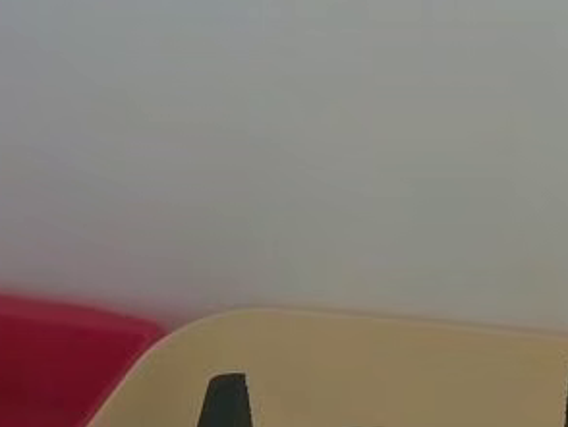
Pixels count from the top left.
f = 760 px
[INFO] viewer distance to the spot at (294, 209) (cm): 35
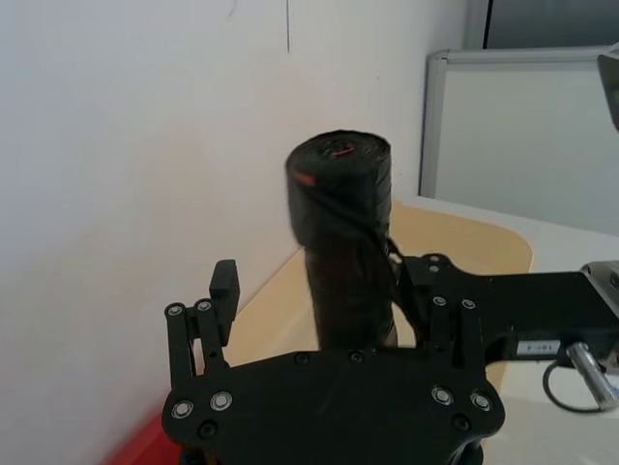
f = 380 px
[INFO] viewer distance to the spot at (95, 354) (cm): 28
